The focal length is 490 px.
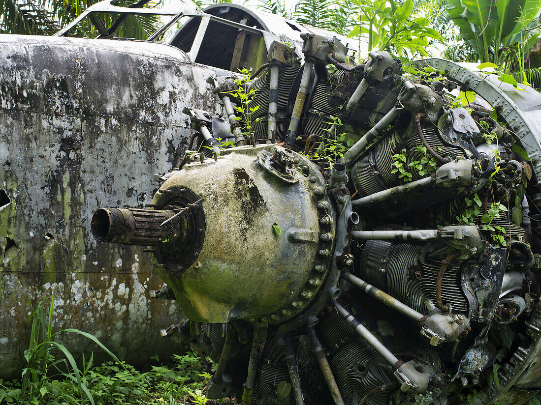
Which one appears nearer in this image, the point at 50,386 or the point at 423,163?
the point at 423,163

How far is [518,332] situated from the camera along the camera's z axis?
4060 mm

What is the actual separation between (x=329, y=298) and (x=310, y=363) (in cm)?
63

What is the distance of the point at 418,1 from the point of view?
10.7 metres

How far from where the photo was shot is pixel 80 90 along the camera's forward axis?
4.75 metres

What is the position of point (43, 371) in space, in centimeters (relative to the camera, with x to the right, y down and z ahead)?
(-205, 153, 443)

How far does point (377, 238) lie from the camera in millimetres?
3541

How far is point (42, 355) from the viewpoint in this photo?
441 cm

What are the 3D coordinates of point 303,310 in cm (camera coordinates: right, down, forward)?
(25, 83, 377)

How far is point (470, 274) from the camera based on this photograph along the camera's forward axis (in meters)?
3.45

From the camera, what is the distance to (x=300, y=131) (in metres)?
4.49

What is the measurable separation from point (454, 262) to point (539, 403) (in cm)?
226

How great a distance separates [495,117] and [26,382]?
4759mm

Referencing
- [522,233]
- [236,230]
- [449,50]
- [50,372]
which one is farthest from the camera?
[449,50]

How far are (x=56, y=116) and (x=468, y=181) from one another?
3.65 metres

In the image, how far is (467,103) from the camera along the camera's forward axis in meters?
4.59

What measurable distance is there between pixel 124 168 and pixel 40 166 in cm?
77

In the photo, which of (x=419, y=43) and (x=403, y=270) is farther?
(x=419, y=43)

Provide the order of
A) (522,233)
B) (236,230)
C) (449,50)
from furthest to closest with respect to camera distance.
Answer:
(449,50) → (522,233) → (236,230)

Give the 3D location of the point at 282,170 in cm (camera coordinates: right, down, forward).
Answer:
(9, -23, 357)

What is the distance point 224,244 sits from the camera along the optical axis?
3.18 meters

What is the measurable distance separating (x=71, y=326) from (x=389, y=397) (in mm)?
2945
